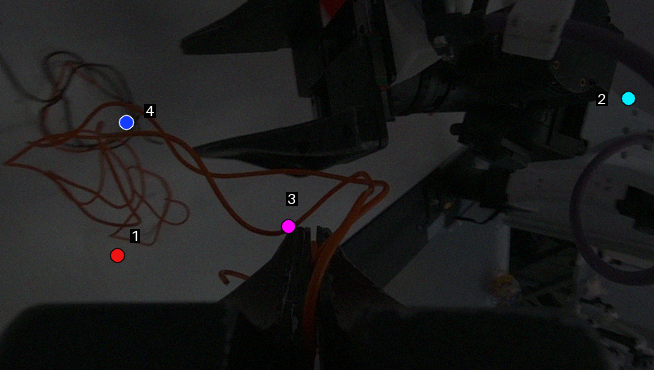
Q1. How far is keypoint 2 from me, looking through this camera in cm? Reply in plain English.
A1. 76.1 centimetres from the camera.

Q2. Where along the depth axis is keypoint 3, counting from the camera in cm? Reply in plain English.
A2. Maybe 44.3 centimetres.

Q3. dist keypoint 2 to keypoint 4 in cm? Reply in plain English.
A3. Best guess: 88.2 centimetres.

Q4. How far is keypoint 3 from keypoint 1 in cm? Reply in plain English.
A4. About 18.2 centimetres apart.

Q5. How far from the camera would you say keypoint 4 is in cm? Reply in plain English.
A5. 29.9 centimetres.

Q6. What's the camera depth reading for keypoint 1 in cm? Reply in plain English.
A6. About 31.2 centimetres.

